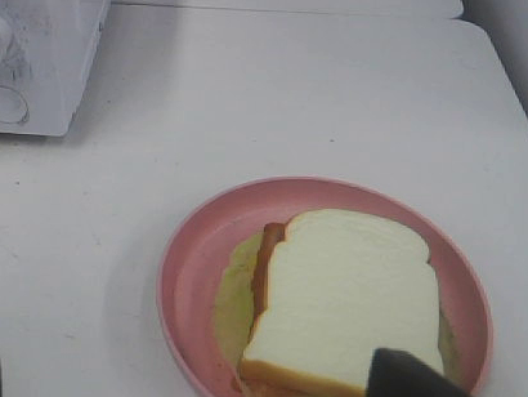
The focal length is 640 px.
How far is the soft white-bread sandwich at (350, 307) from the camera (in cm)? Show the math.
Physical size ≈ 10.3 cm
Edges: (263, 287), (438, 327)
Size in the image = sqrt((438 - 263)^2 + (327 - 287)^2) = 180 px
Depth = focal length * physical size / size in the image = 640 * 10.3 / 180 = 36.6 cm
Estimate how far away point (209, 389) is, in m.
0.387
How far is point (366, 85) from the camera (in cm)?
60.7
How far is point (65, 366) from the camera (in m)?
0.404
